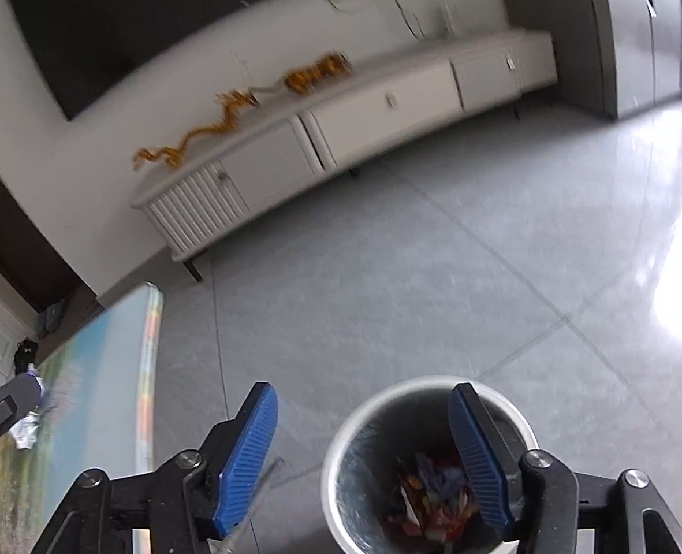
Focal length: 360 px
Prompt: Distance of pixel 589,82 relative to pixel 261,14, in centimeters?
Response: I get 136.7cm.

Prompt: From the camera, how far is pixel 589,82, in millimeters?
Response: I'd estimate 1081mm.

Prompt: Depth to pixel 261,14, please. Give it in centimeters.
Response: Maybe 105.3cm.

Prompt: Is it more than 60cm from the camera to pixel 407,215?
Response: Yes.

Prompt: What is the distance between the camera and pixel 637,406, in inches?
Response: It's roughly 18.1in from the lens.

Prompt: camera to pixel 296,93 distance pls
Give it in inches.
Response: Around 46.5in.

